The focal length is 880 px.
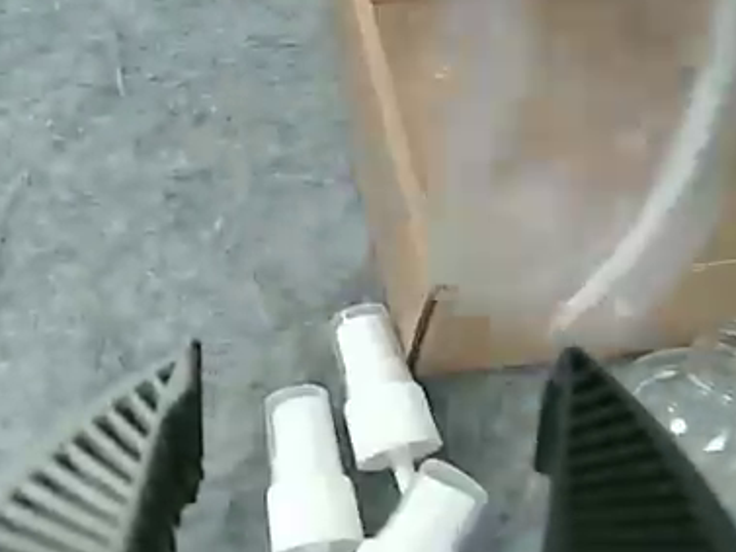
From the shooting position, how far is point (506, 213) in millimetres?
318

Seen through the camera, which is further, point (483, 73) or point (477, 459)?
point (483, 73)

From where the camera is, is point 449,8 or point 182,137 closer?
point 182,137

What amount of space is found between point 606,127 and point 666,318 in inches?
3.88

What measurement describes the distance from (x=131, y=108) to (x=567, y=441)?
26.4cm

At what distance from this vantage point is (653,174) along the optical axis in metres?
0.33

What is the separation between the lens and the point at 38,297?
28.5 centimetres

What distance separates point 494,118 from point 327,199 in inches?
3.03

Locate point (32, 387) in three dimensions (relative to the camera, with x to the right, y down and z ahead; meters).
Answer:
(-0.104, 0.035, 0.269)

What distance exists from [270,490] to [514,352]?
0.281ft

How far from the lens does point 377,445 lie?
0.24 meters

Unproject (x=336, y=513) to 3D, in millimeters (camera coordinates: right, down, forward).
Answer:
(-8, 61, 230)

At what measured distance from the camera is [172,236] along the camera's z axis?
0.30 metres

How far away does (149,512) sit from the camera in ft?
0.32

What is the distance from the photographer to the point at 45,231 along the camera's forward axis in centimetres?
29.9

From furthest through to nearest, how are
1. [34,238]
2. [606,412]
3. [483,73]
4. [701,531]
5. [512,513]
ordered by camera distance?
1. [483,73]
2. [34,238]
3. [512,513]
4. [606,412]
5. [701,531]

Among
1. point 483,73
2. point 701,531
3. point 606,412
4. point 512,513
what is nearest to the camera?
point 701,531

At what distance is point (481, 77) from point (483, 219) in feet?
0.23

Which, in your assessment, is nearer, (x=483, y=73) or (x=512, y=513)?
(x=512, y=513)

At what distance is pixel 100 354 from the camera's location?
10.87 inches

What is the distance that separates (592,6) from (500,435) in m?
0.20

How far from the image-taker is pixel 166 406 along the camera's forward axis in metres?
0.11

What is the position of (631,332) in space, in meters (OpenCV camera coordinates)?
(0.079, 0.017, 0.275)
